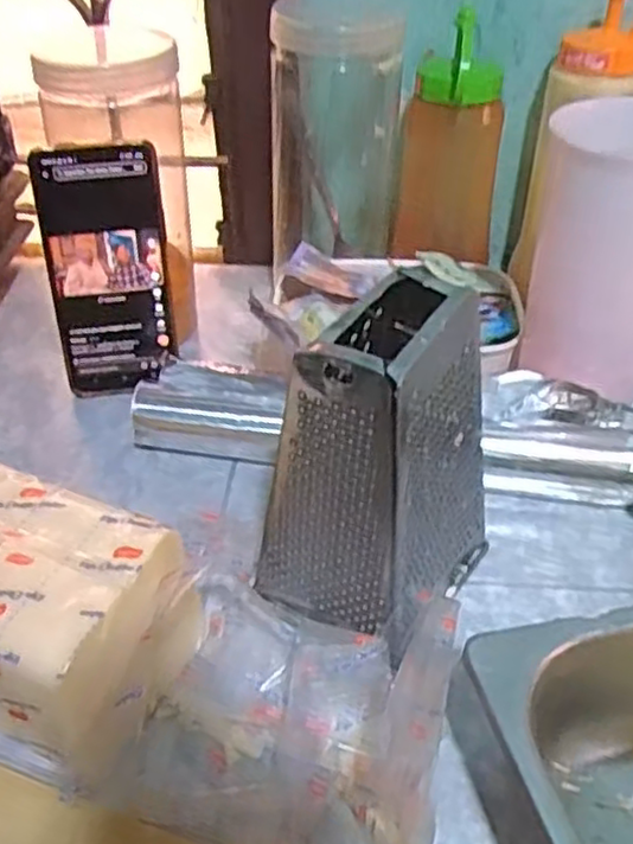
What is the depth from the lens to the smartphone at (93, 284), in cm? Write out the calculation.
Edge pixels: (90, 144), (121, 392)
Actual span across the view ≈ 16.3 cm
Span in pixels = √((121 − 90)² + (392 − 144)²) = 250 px
Focal length ≈ 800 px
Distance from the camera = focal length × actual span ÷ span in pixels = 800 × 16.3 ÷ 250 = 52.2 cm
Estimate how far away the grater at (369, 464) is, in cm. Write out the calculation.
Edge pixels: (421, 269), (359, 632)
Actual span across the view ≈ 17.2 cm
Span in pixels = √((421 − 359)² + (632 − 269)²) = 368 px
Distance from the camera = focal length × actual span ÷ span in pixels = 800 × 17.2 ÷ 368 = 37.4 cm
